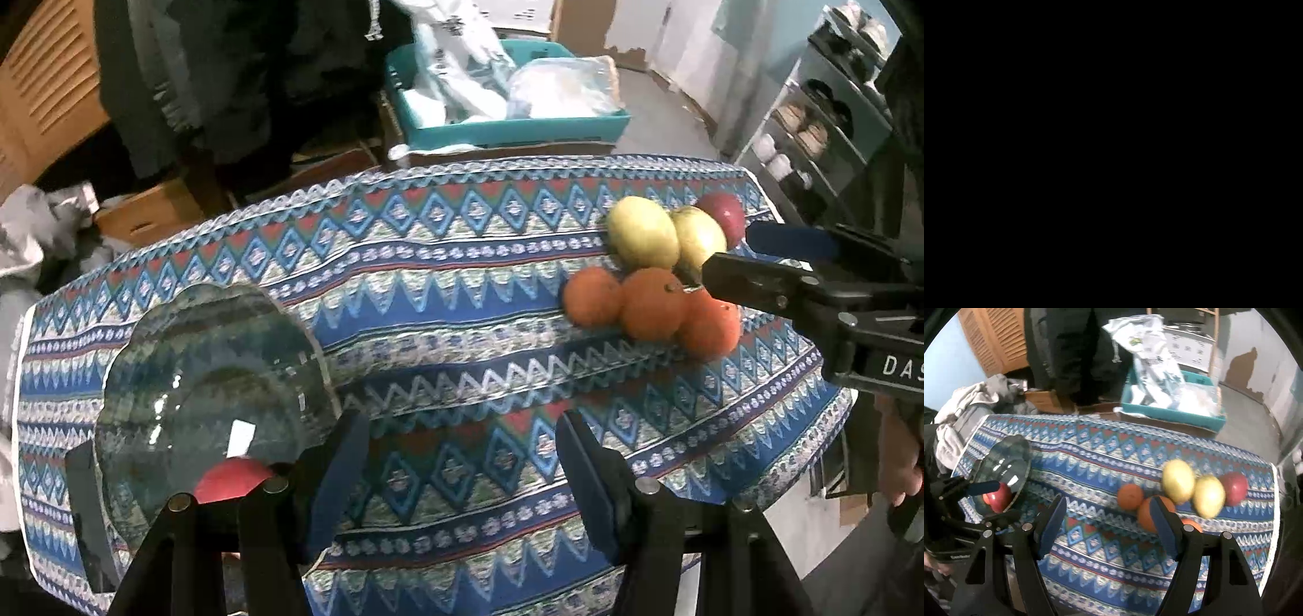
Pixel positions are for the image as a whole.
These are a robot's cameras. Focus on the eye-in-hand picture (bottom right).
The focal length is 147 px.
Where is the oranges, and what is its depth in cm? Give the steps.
Pixel: (1130, 496)
Endpoints: (1117, 497), (1144, 497)
Size in pixels = 1144 - 1117 = 27 px
Real size ≈ 4.6 cm
Distance = focal length * real size / size in pixels = 147 * 4.6 / 27 = 25.0 cm
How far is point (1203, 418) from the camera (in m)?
0.35
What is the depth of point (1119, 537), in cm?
23.7
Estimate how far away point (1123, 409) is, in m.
0.43
